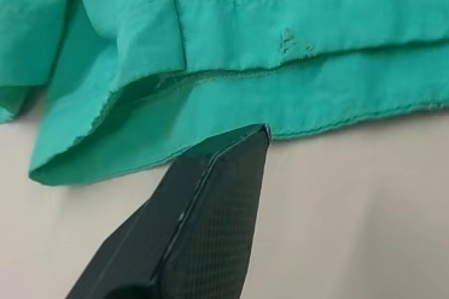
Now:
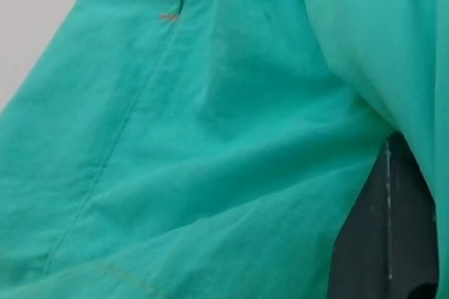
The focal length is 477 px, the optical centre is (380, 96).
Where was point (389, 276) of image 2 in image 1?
on the gripper
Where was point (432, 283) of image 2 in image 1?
on the gripper
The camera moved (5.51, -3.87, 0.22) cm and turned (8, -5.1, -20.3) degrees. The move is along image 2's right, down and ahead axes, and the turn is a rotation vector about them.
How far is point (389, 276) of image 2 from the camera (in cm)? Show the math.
Same point in image 1: it moves with the camera, so can't triangulate
Depth by eye: about 5.8 cm
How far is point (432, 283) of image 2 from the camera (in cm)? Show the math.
Same point in image 1: it moves with the camera, so can't triangulate
Depth by eye: about 5.8 cm
